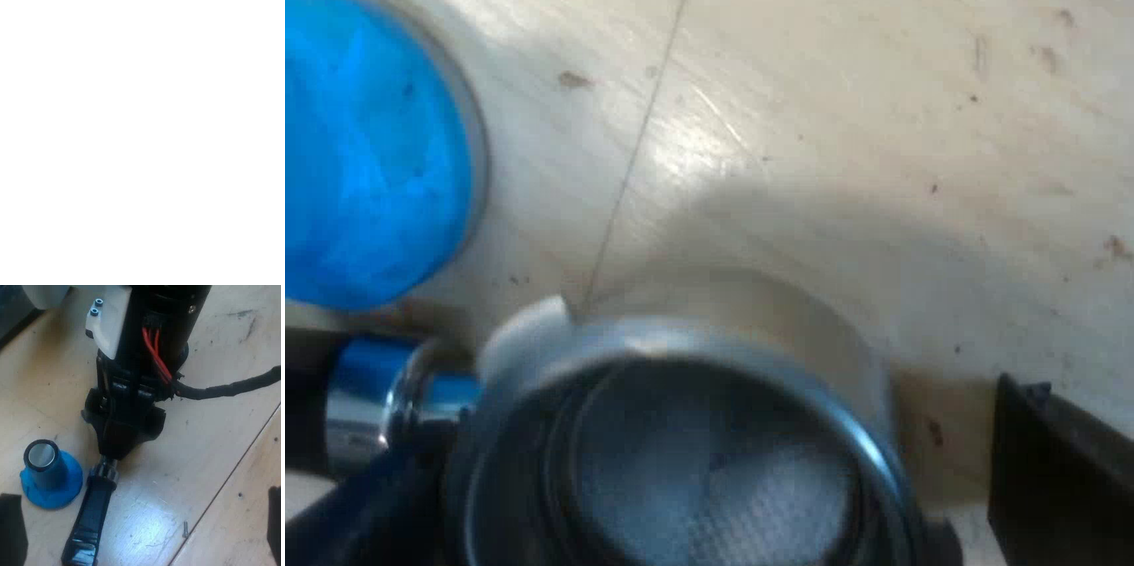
The picture puts the dark handle located at (89, 519) at a depth of two hundred seventy-eight millimetres.
Between the blue tamper located at (51, 472) and the spot at pixel (5, 474), the more distant from the lens is the spot at pixel (5, 474).
The estimated distance from the dark handle located at (89, 519) to the holder located at (56, 491) is thirty-six millimetres.
The holder located at (56, 491) sits two hundred eighty-seven millimetres from the camera.
